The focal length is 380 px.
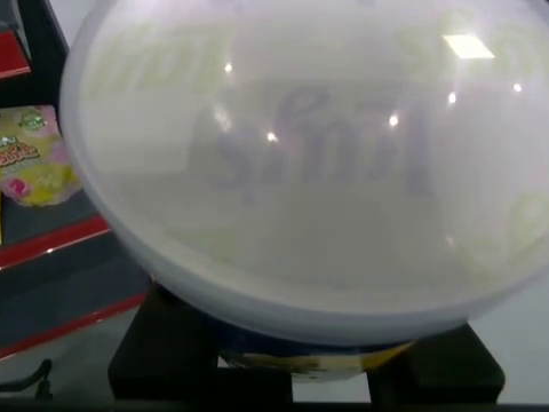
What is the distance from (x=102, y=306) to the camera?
104.6 centimetres

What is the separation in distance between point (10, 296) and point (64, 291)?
0.461 feet

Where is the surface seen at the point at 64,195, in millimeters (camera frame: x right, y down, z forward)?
(-414, -21, 724)

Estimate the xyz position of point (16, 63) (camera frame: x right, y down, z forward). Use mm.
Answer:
(-269, -149, 380)

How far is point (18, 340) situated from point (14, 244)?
46.1 centimetres

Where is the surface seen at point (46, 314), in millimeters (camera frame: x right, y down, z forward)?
(-631, 300, 1011)

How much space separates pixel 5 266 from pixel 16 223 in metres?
0.082

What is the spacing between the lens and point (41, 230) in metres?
0.702

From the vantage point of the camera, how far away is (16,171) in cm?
64.2

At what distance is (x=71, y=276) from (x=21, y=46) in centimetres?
83.9

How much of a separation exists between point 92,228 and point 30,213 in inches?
4.67

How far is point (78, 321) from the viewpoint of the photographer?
1.029 meters

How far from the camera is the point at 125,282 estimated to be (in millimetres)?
1078

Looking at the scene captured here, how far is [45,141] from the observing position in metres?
0.615

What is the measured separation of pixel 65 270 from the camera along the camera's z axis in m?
1.059

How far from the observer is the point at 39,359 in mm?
1051

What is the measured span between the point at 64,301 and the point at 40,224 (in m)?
0.422

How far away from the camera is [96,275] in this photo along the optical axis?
3.512 feet
